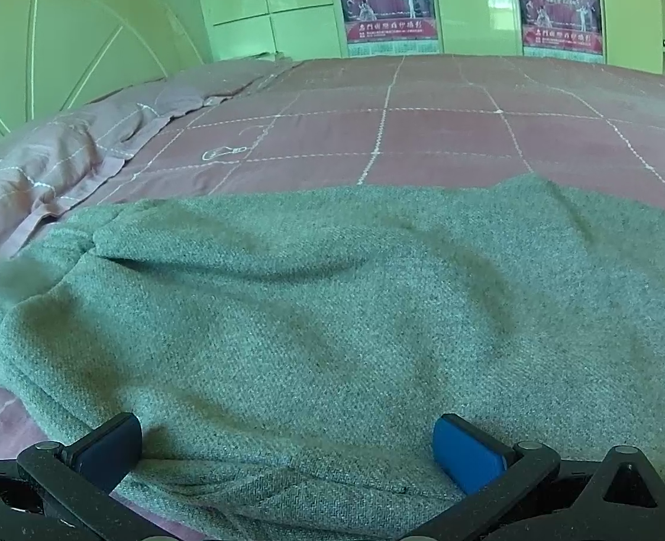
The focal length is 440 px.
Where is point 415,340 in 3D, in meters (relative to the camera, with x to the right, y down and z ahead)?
(0.036, 0.030, 0.191)

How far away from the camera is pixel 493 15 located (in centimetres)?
163.0

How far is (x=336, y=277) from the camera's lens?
23.2 centimetres

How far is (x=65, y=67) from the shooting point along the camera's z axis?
3.088ft

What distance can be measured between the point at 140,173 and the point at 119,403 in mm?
449

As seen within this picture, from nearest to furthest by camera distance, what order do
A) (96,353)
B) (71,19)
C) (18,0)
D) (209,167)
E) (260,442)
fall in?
(260,442) < (96,353) < (209,167) < (18,0) < (71,19)

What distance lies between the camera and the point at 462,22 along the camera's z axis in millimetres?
1677

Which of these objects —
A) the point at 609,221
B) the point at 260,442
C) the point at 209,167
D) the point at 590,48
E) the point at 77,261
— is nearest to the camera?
the point at 260,442

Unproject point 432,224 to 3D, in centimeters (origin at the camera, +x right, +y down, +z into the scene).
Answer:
(6.3, -2.9, 27.5)

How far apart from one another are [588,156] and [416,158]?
193 mm

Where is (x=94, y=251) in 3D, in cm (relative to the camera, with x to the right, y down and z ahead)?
(-13.7, -1.4, 23.3)

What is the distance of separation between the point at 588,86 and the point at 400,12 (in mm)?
1212

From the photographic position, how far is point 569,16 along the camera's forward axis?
1.551m

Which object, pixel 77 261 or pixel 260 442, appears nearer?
pixel 260 442

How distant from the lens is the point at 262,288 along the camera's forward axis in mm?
227

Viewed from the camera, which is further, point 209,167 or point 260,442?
point 209,167

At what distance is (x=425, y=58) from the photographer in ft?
3.885

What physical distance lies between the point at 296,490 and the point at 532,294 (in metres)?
0.153

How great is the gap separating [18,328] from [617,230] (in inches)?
13.90

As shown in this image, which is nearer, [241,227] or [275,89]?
[241,227]

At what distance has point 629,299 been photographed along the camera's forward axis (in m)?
0.200

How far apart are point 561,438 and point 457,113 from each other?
0.513 m

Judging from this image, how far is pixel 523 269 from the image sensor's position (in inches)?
9.03
